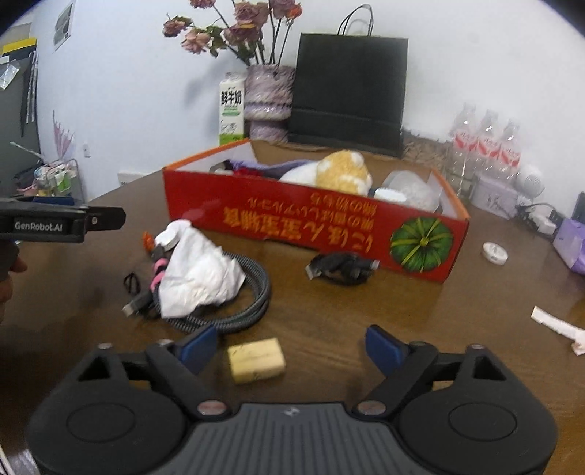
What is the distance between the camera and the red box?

about 25.1 centimeters

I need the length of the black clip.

about 5.7 centimeters

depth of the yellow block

about 15.2 centimeters

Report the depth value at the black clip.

about 24.2 centimeters

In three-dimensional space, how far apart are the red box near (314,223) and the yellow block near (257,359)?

about 14.3 centimeters

